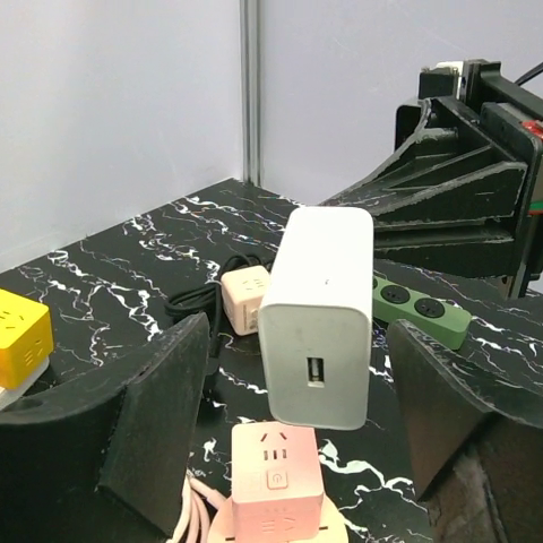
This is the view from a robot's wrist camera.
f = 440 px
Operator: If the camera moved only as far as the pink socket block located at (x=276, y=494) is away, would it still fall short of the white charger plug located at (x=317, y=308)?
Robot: No
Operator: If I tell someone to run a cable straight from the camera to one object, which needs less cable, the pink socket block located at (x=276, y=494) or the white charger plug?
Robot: The white charger plug
